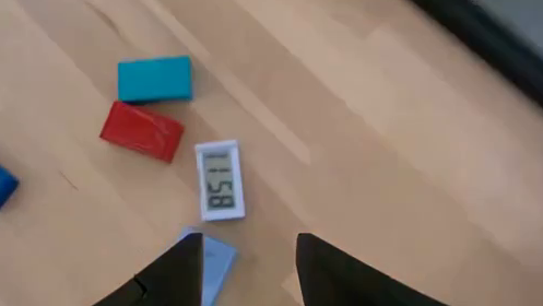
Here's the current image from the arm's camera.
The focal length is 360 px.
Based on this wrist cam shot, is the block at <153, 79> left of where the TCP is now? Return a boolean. true
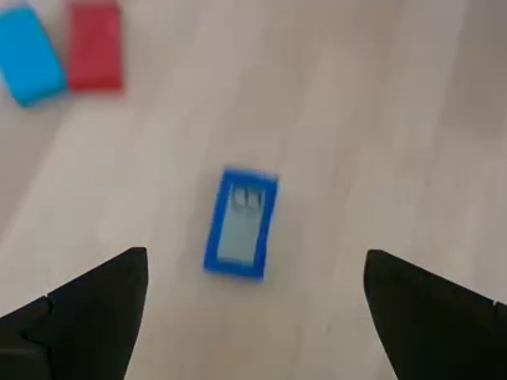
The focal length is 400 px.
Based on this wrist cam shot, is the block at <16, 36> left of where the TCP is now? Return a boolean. true
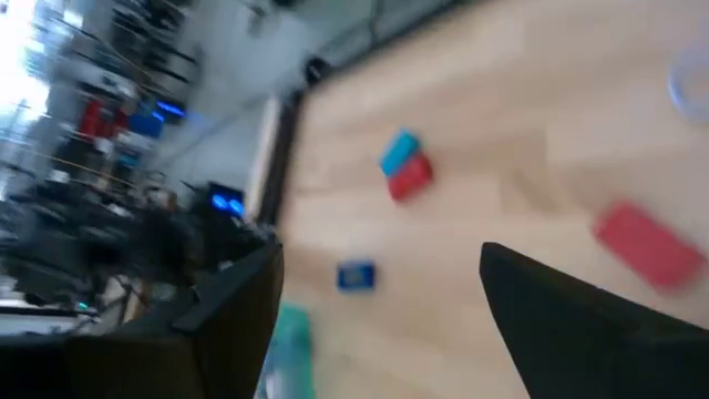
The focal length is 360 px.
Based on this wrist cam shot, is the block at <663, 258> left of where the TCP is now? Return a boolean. false
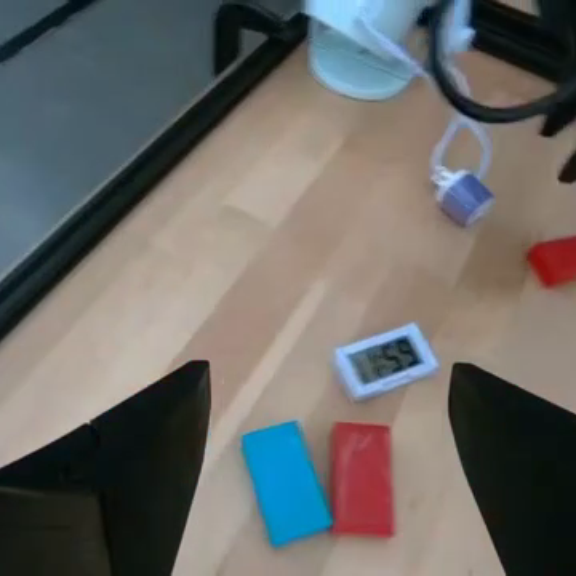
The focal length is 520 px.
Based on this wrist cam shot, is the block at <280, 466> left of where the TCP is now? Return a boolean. true
